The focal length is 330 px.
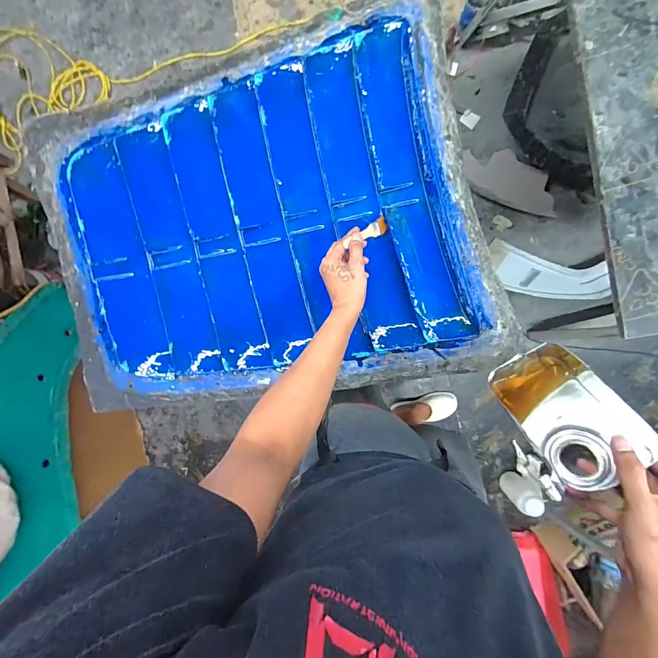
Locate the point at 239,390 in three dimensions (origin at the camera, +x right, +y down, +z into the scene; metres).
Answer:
(-0.171, 0.116, 0.635)

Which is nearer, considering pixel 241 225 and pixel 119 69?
pixel 241 225

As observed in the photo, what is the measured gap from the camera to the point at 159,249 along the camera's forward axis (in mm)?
639

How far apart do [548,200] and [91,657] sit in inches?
62.57

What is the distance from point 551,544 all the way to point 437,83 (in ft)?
5.257

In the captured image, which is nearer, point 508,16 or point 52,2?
point 508,16

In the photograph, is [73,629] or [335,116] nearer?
[73,629]

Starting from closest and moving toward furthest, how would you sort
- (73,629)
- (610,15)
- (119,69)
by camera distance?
(73,629)
(610,15)
(119,69)

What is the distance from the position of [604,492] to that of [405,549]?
291 millimetres

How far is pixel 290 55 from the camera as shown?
0.576 meters

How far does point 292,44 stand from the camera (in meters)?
0.579

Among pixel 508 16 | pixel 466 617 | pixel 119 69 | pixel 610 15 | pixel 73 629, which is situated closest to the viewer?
pixel 73 629

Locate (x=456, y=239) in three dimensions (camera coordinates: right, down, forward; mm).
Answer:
(225, -159, 582)

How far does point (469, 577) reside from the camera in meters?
0.266

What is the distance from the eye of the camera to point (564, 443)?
1.468ft

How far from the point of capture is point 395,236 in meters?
0.607

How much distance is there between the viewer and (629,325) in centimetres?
51.3

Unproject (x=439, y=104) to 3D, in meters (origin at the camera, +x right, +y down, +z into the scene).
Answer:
(0.196, -0.399, 0.578)

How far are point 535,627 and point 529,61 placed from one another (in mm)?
1589

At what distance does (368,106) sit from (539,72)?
39.67 inches

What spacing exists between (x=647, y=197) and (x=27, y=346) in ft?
5.047

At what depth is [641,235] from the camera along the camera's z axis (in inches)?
19.99

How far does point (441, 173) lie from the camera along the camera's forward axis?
0.581 meters
